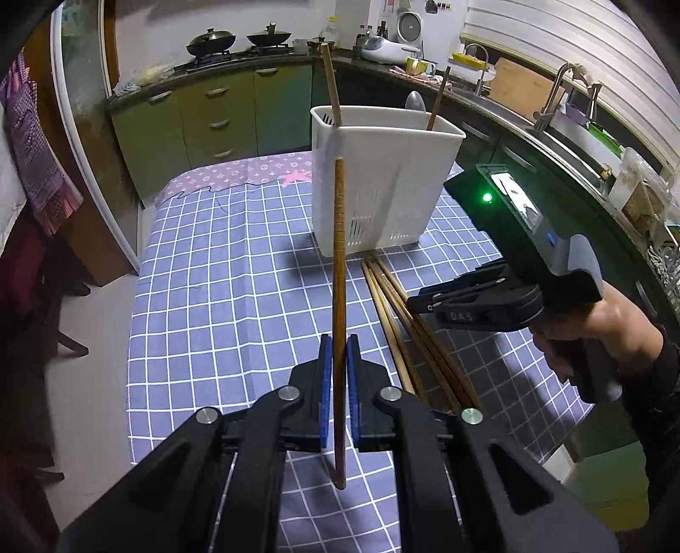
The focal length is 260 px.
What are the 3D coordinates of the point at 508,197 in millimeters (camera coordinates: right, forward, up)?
(106, 132, 51)

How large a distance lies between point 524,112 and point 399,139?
1.271m

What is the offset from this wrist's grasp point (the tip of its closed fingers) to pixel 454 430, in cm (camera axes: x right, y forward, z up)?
(3.7, -6.5, -1.3)

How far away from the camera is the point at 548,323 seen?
140 mm

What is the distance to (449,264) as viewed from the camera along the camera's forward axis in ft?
1.042

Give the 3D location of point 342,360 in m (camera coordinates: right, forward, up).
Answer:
(0.002, 0.113, -0.036)

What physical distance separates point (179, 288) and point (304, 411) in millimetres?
258

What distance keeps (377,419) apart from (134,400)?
0.826 ft

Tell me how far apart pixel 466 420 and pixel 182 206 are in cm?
43.5

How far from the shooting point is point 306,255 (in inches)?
12.11

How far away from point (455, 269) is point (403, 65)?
151.2cm

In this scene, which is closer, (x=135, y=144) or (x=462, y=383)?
(x=462, y=383)

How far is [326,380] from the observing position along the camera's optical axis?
3.57 inches

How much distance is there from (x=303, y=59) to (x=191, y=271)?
167.0cm

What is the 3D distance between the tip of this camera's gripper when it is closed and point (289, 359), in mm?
117

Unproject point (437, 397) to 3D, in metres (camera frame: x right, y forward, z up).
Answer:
(0.096, 0.218, -0.113)

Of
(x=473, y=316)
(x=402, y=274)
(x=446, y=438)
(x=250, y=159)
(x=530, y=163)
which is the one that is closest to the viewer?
(x=446, y=438)

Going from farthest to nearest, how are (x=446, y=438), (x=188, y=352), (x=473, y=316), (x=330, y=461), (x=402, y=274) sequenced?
(x=402, y=274), (x=188, y=352), (x=330, y=461), (x=473, y=316), (x=446, y=438)

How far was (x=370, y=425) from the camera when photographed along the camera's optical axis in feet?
0.237

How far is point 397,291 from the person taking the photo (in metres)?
0.285

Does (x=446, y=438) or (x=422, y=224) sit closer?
(x=446, y=438)

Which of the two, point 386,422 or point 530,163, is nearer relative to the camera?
point 386,422

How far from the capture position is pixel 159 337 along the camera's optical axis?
8.90 inches

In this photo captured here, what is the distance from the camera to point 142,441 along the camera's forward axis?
15.9 centimetres

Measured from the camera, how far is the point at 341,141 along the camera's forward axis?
185 mm

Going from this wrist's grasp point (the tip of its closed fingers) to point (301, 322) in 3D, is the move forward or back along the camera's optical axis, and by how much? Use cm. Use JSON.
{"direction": "forward", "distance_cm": 12.5}

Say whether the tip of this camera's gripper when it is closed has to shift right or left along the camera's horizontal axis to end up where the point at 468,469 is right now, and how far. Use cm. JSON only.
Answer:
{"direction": "right", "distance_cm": 3.5}
